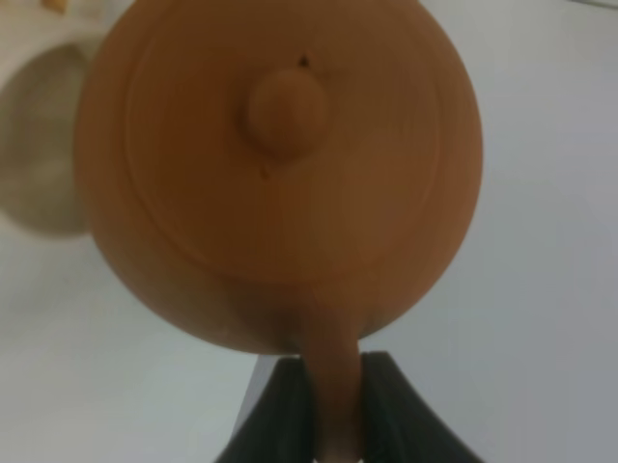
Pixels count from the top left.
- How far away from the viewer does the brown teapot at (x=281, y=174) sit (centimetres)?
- 12.2 centimetres
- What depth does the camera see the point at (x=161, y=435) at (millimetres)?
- 301 millimetres
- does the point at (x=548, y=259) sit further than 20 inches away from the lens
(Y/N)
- N
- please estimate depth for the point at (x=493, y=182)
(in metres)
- 0.297 metres
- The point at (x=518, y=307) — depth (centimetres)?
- 31.4 centimetres
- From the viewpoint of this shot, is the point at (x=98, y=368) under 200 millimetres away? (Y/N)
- N
